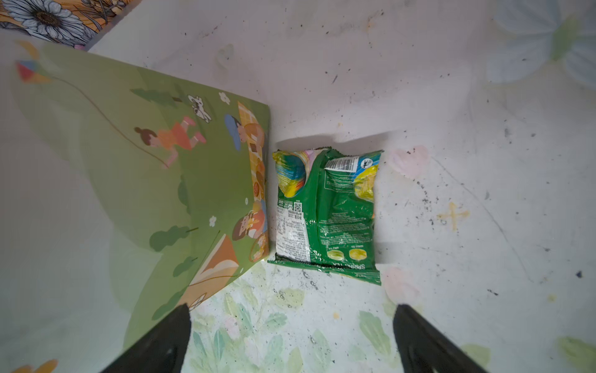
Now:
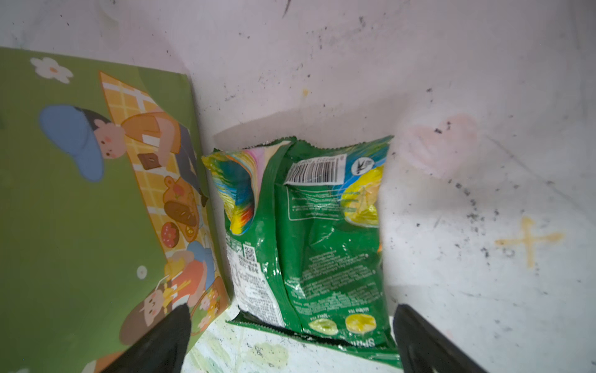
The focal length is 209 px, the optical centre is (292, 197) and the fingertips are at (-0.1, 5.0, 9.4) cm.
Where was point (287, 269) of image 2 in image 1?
[320, 215]
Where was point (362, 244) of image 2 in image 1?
[363, 211]
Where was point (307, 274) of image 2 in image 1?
[330, 220]
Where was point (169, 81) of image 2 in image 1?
[261, 108]
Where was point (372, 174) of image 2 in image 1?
[371, 169]
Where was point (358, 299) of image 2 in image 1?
[358, 239]
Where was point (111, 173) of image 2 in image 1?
[242, 149]
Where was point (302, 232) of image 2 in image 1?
[330, 197]
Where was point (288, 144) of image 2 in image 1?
[327, 150]
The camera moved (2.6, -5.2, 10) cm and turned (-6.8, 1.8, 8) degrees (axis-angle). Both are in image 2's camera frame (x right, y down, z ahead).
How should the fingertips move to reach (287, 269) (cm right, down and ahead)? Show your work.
In image 1: (320, 215)
Lens distortion: small
With the camera's turn undone = (320, 215) rotated by (6.8, -1.8, -8) degrees = (314, 187)
Shift in y = 187 − 269 = -82 px
Pixels from centre = 187 − 197 = -10 px
Depth = (focal length × move down − pixels from centre × move ahead) / shift = (209 × (-5.2) − (-10) × 10) / (-82) = (-1086.8 − (-100)) / (-82) = -986.8 / (-82) = 12.0 cm
Right of the camera ≈ -0.3 cm
Down from the camera ≈ 3.9 cm
Offset = (right, down, depth) − fingertips = (-0.3, 3.9, 12.0) − (-0.1, 5.0, 9.4) = (-0.2, -1.1, 2.6) cm
Between the fingers? no
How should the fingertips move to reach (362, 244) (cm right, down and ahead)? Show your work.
In image 1: (363, 211)
Lens distortion: small
With the camera's turn undone = (363, 211) rotated by (6.8, -1.8, -8) degrees = (355, 177)
Shift in y = 177 − 244 = -67 px
Pixels from centre = 177 − 197 = -20 px
Depth = (focal length × move down − pixels from centre × move ahead) / shift = (209 × (-5.2) − (-20) × 10) / (-67) = (-1086.8 − (-200)) / (-67) = -886.8 / (-67) = 13.2 cm
Right of the camera ≈ 4.5 cm
Down from the camera ≈ 2.8 cm
Offset = (right, down, depth) − fingertips = (4.5, 2.8, 13.2) − (-0.1, 5.0, 9.4) = (4.6, -2.2, 3.8) cm
Between the fingers? no
